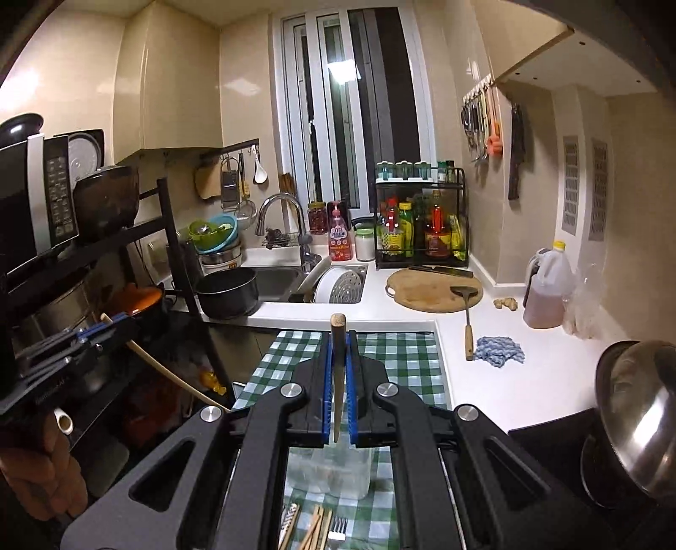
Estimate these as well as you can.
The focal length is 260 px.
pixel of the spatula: (x=467, y=322)
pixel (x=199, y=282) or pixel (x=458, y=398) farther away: pixel (x=199, y=282)
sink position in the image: (x=275, y=281)
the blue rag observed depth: 504 mm
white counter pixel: (x=486, y=381)
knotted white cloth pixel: not in this picture
